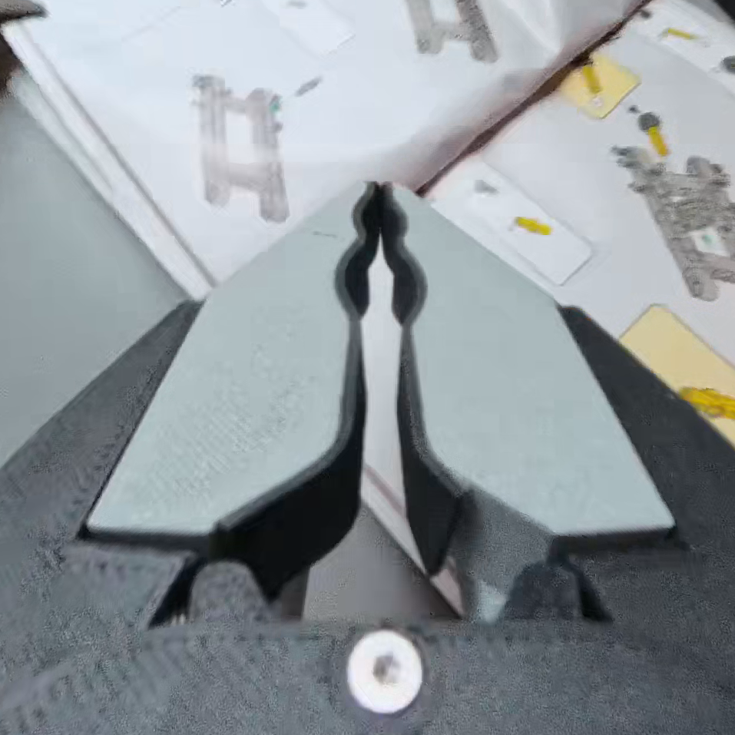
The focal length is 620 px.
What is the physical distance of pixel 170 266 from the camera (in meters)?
0.193

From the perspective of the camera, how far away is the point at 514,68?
0.600ft

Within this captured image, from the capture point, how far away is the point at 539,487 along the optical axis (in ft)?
0.237

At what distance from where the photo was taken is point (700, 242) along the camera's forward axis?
177 millimetres

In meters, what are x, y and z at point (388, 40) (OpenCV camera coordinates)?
(0.007, -0.112, 0.191)

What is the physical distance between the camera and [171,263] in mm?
193

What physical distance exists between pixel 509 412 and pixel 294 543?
0.030 m

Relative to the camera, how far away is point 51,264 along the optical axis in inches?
7.92

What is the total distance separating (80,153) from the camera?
20.8 cm

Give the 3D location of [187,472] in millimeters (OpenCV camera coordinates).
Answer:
(-20, 11, 74)

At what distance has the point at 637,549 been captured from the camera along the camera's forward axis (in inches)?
2.66

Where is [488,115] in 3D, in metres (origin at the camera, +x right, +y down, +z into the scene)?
(0.039, -0.082, 0.185)

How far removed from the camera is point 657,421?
0.258 feet
